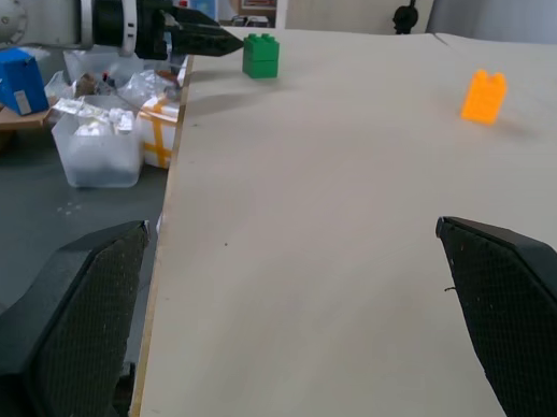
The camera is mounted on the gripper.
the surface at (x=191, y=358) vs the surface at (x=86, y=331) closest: surface at (x=86, y=331)
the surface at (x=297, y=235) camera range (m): 0.242
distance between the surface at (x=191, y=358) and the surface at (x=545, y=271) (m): 0.140
